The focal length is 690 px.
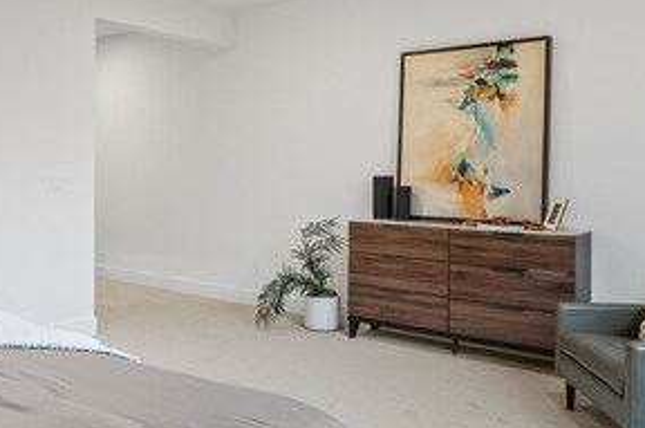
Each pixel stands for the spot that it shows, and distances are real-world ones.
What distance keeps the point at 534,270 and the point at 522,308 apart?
0.25 meters

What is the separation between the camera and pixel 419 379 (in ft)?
13.9

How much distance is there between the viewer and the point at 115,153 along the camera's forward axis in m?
7.25

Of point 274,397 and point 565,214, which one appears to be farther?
point 565,214

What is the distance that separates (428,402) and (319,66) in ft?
9.95

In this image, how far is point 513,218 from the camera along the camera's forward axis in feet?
16.0

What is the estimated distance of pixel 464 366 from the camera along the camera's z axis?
4.58 m

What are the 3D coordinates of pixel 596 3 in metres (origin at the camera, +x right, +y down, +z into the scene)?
(1.73, -1.36, 4.61)

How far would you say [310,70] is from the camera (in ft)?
19.2

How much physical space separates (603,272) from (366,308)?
1565 mm

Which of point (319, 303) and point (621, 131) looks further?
point (319, 303)

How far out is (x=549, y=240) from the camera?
14.3ft

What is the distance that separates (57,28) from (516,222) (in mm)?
3395

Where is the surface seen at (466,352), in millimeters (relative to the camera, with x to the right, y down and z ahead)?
(951, 930, 4926)

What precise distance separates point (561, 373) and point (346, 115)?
8.79ft

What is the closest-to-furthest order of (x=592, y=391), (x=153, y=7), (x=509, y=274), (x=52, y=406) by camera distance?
(x=52, y=406) < (x=592, y=391) < (x=509, y=274) < (x=153, y=7)

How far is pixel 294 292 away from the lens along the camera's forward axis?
19.1 feet

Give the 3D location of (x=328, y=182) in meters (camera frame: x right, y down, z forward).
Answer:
(0.02, -0.27, 5.81)

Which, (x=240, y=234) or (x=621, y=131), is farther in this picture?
(x=240, y=234)

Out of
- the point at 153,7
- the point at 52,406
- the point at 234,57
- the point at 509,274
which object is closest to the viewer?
the point at 52,406

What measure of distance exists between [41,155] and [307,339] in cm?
231

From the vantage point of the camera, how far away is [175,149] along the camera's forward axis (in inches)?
266

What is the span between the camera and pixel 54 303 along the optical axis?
4660mm
